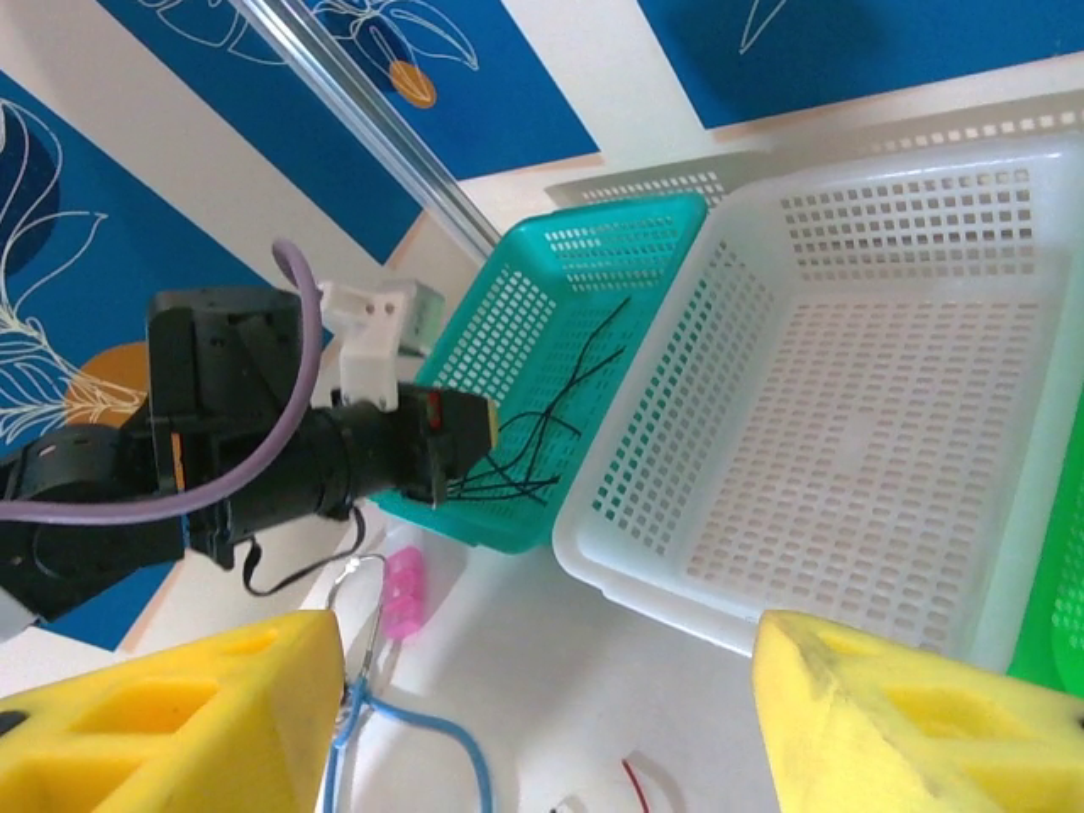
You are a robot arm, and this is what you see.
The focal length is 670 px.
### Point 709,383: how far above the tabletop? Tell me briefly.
It's 0.047 m up.

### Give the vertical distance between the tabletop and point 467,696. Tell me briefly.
It's 0.000 m up.

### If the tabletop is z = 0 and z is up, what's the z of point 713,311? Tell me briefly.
Its height is 0.071 m.

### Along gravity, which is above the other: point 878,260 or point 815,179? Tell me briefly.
It's point 815,179.

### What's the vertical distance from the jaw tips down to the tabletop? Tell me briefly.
The drop is 0.360 m.

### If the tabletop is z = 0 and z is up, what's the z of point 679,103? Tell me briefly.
It's 0.159 m up.

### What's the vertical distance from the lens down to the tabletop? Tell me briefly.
The camera is at 0.437 m.

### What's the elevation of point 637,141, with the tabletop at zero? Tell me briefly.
Its height is 0.130 m.

